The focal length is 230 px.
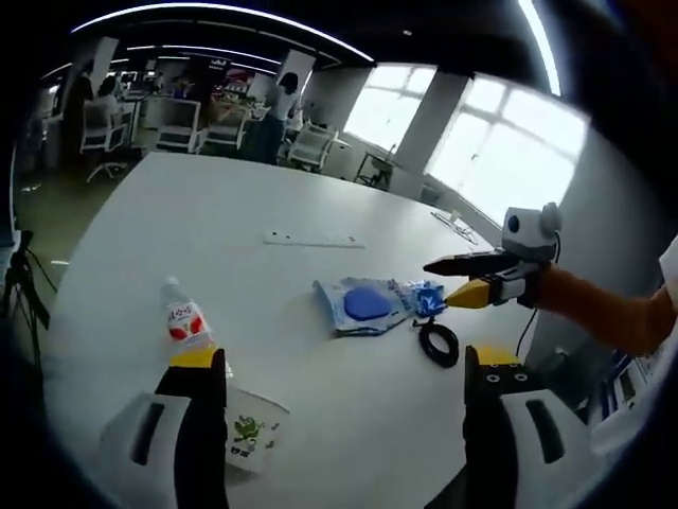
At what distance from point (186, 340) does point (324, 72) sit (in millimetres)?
6709

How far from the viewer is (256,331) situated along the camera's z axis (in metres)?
0.290

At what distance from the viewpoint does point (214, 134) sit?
2139 millimetres

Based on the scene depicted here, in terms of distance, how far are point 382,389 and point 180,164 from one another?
35.33 inches

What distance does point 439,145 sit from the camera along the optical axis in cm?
251.0

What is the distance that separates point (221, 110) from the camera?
6.659 ft

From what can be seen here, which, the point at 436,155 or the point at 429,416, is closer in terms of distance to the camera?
the point at 429,416

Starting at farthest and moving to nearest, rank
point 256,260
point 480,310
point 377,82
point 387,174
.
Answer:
point 377,82, point 387,174, point 480,310, point 256,260

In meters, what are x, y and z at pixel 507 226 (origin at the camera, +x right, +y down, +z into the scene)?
(0.218, -0.034, 0.239)

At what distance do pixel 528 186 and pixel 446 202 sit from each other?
3.503 ft

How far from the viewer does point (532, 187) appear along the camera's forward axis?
1639 millimetres

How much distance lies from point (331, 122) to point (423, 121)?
248.5 cm

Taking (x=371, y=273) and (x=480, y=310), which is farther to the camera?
(x=480, y=310)

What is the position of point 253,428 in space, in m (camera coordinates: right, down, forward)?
(-0.081, 0.157, 0.139)

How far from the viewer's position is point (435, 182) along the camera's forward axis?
103.00 inches

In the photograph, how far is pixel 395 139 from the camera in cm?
315.0

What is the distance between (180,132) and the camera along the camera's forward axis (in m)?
1.618
